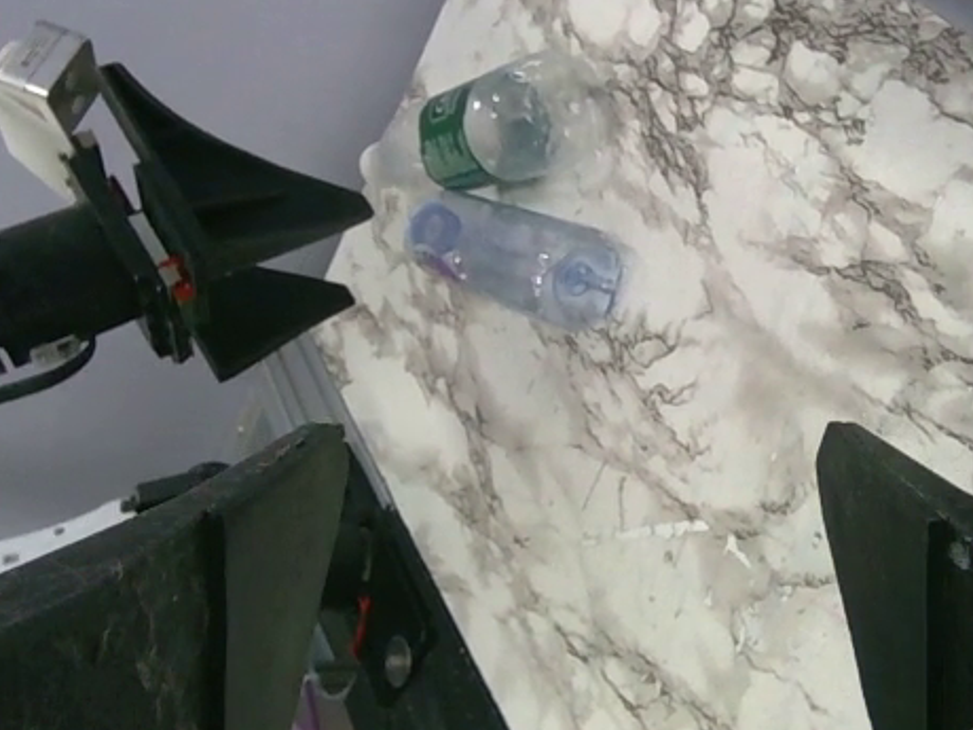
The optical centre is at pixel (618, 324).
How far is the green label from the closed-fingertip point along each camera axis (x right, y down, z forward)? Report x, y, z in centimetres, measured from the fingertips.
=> (-9.5, -11.9, 39.2)
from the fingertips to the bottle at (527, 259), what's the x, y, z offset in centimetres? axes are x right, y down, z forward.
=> (-4.5, -5.5, 37.5)
